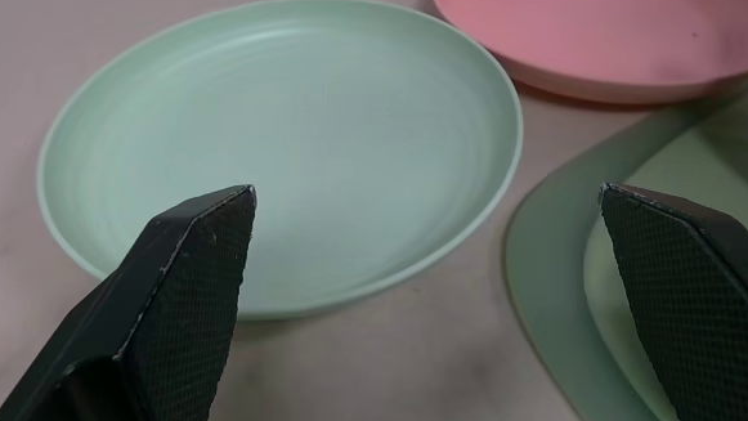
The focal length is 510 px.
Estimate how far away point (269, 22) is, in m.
0.287
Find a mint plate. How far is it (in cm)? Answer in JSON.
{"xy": [281, 143], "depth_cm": 23.0}
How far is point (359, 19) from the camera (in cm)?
28.6
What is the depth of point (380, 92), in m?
0.253
